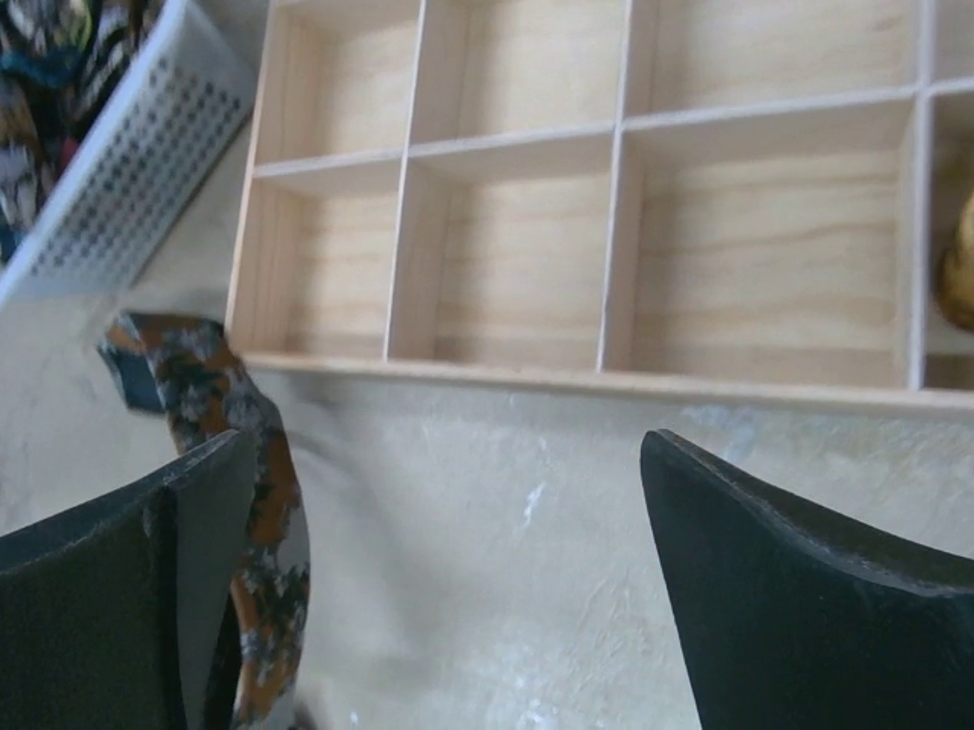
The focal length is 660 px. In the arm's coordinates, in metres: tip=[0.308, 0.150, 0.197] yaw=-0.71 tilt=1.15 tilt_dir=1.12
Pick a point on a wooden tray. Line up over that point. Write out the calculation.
Wooden tray: at (591, 193)
Going straight down, the gripper lands at: (646, 471)
Error right in the picture ~ -0.019 m
Error up in the picture ~ 0.140 m
Picture right, in the arm's axes = (cos(yaw), sin(yaw)) = (cos(-0.71), sin(-0.71)) = (0.758, -0.652)
Picture up, in the arm's axes = (-sin(yaw), cos(yaw)) = (0.652, 0.758)
Move = error right * picture right + error up * picture up = -0.019 * (0.758, -0.652) + 0.140 * (0.652, 0.758) = (0.077, 0.119) m
New position = tip + move = (0.308, 0.150) + (0.077, 0.119) = (0.385, 0.269) m
Distance to move = sqrt(0.077**2 + 0.119**2) = 0.142 m
Already lined up (within 0.02 m)? 0.142 >= 0.02, so no
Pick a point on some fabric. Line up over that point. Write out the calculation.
Fabric: at (178, 371)
Going straight down, the gripper lands at: (646, 471)
Error right in the picture ~ -0.202 m
Error up in the picture ~ 0.049 m
Picture right, in the arm's axes = (cos(yaw), sin(yaw)) = (cos(-0.71), sin(-0.71)) = (0.758, -0.652)
Picture up, in the arm's axes = (-sin(yaw), cos(yaw)) = (0.652, 0.758)
Move = error right * picture right + error up * picture up = -0.202 * (0.758, -0.652) + 0.049 * (0.652, 0.758) = (-0.121, 0.169) m
New position = tip + move = (0.308, 0.150) + (-0.121, 0.169) = (0.187, 0.319) m
Distance to move = sqrt((-0.121)**2 + 0.169**2) = 0.208 m
Already lined up (within 0.02 m)? 0.208 >= 0.02, so no
